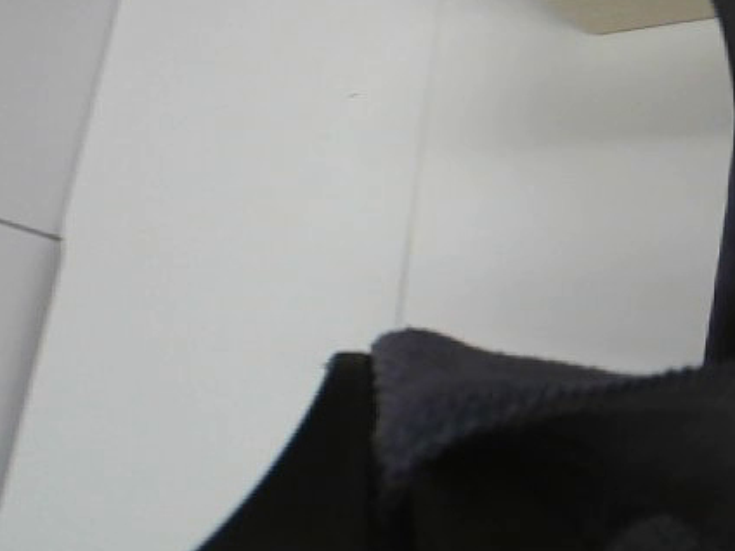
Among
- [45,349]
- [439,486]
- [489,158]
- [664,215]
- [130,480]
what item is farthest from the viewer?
[45,349]

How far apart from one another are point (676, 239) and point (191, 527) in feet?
1.743

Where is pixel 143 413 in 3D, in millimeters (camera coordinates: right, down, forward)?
(-241, 146, 945)

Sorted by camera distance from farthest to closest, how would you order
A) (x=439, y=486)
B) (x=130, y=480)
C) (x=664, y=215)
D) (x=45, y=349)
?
(x=45, y=349) > (x=130, y=480) > (x=664, y=215) > (x=439, y=486)

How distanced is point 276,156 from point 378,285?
221mm

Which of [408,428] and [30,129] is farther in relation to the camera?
[30,129]

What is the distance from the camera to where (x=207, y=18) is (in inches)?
41.89

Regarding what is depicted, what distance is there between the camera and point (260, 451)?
0.815m

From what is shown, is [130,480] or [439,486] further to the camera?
[130,480]

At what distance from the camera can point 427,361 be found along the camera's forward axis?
0.374 feet

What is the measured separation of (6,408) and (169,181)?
360 mm

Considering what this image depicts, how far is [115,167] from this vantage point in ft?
3.676

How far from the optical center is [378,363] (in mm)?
113

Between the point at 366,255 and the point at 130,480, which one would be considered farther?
the point at 130,480

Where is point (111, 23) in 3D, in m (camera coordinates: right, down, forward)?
(-0.375, -0.369, 1.233)

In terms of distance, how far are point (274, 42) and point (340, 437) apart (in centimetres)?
91.5

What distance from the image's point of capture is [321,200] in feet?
2.762

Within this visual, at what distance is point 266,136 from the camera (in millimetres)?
925

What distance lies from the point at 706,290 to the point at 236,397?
464 mm

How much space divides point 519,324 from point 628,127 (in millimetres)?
171

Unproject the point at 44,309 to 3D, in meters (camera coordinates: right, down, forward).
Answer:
(-0.426, 0.043, 1.149)

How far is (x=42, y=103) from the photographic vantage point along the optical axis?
115.0 centimetres

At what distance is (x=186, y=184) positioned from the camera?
100.3 centimetres
